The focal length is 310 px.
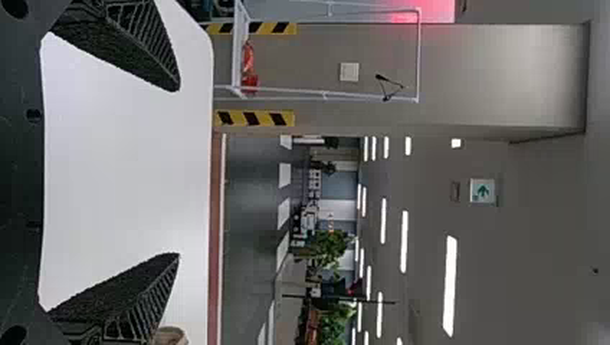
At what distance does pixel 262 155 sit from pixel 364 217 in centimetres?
486.5

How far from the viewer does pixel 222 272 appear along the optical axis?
329.1 centimetres

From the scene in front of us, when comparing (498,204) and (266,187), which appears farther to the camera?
(266,187)

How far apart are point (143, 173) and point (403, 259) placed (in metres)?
6.459

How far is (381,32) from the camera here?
2091 mm

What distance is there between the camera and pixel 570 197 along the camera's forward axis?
6.870 ft

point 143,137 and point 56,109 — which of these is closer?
point 56,109

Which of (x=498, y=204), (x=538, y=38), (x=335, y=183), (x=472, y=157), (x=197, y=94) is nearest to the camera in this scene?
(x=197, y=94)

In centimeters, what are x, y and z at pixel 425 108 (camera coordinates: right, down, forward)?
(79.8, -41.8, 206.8)

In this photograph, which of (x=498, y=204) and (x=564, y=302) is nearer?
(x=564, y=302)

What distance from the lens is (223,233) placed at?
329.1 centimetres

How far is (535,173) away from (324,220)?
7.317 m

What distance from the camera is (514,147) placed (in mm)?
2739

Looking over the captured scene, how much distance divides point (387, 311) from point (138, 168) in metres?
7.894

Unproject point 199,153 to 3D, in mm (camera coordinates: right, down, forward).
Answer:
(-194, -33, 570)

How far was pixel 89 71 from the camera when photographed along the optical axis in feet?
1.020

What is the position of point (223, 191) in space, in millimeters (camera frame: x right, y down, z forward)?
(-828, 210, 3172)

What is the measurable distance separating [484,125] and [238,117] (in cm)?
166.6

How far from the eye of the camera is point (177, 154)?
49.3 centimetres

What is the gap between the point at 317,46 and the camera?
6.982ft

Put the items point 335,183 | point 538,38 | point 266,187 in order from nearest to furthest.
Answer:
point 538,38 → point 266,187 → point 335,183

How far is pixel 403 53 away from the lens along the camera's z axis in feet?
6.816

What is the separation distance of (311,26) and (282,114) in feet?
2.080
